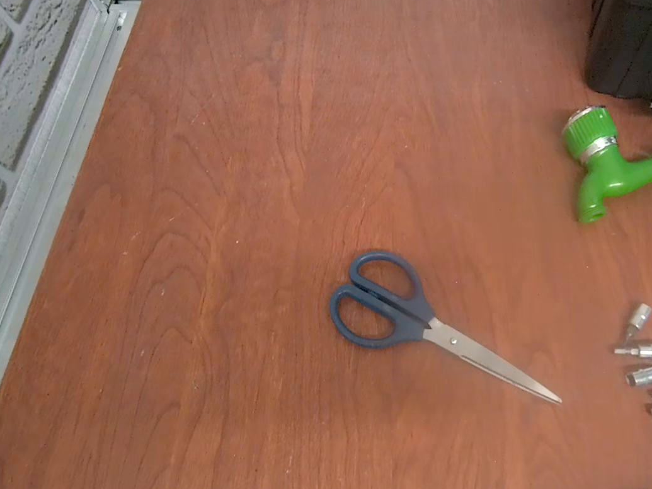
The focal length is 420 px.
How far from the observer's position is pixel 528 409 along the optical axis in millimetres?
251

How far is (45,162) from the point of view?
1.506ft

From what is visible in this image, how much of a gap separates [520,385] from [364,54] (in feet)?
1.04

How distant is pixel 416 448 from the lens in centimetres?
25.7

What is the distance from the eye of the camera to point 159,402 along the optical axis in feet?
1.00

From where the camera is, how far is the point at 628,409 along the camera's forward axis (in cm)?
23.7

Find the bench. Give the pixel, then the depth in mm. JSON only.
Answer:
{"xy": [285, 142], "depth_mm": 386}

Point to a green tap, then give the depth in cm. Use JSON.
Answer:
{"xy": [612, 168], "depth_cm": 28.9}

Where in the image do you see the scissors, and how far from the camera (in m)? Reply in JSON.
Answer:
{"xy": [416, 324], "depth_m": 0.283}

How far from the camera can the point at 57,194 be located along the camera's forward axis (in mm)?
436

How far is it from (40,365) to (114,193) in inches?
5.16

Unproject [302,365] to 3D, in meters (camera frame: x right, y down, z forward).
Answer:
(-0.013, 0.078, 0.296)

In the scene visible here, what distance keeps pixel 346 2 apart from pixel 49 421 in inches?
16.48

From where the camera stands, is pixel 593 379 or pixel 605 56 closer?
pixel 593 379

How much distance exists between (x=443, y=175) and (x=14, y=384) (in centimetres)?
33.2

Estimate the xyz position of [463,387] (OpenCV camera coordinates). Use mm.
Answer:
(92, 90, 266)

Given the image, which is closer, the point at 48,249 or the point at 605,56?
the point at 605,56

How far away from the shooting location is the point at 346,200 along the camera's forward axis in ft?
1.14

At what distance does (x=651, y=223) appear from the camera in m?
0.29

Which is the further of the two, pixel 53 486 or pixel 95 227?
pixel 95 227
